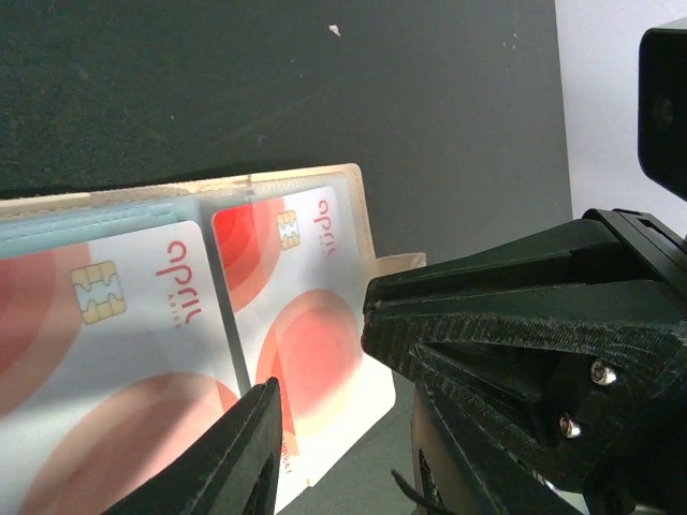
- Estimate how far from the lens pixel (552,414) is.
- 12.3 cm
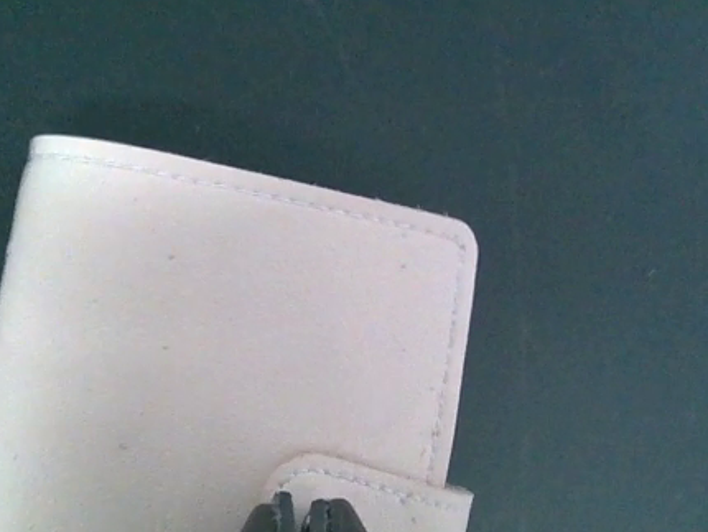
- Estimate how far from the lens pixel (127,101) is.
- 10.5 cm
